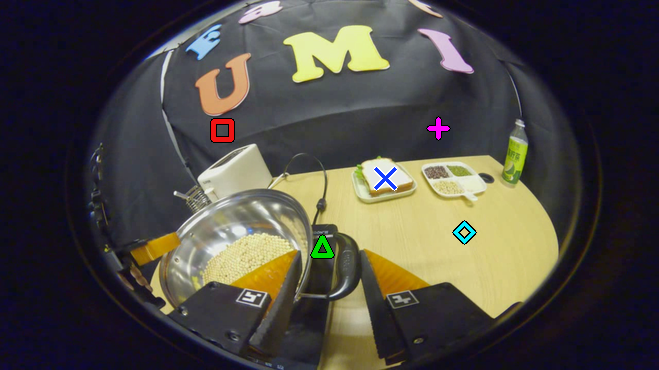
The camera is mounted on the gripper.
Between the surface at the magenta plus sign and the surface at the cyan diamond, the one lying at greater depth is the surface at the magenta plus sign.
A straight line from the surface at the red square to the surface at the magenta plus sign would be 883mm long.
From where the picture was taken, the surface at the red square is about 548mm away.
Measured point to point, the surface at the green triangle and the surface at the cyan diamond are 262mm apart.
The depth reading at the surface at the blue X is 378mm.
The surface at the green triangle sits 224mm from the camera.
